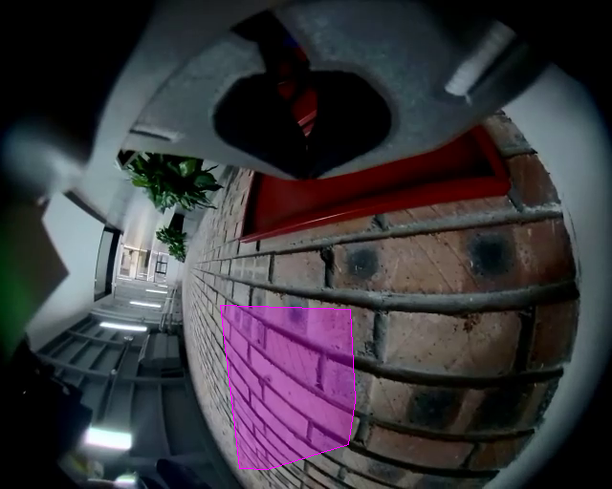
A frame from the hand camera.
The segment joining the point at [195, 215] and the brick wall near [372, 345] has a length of 292 centimeters.
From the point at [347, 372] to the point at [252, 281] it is 24 centimeters.
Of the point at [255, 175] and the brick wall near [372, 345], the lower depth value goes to the brick wall near [372, 345].
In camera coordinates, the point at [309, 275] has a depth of 18 centimeters.
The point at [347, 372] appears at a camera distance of 12 centimeters.
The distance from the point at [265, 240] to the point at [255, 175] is 17 centimeters.
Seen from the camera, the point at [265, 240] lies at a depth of 29 centimeters.
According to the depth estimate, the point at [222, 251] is 52 centimeters from the camera.
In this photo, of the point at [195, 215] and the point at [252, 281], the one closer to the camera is the point at [252, 281].
